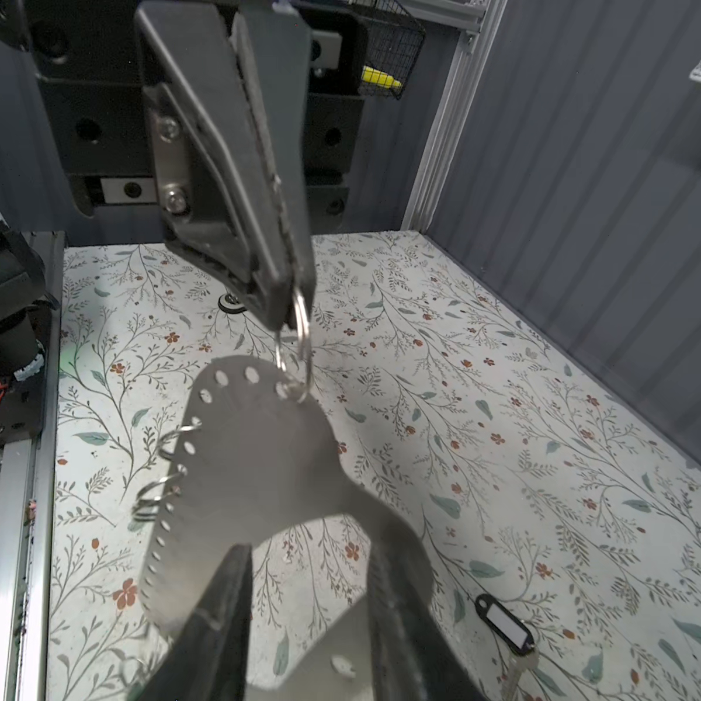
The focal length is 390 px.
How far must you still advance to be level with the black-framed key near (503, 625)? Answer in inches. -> 5.0
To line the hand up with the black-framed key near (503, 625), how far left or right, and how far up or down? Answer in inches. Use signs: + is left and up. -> -6.4, -10.1
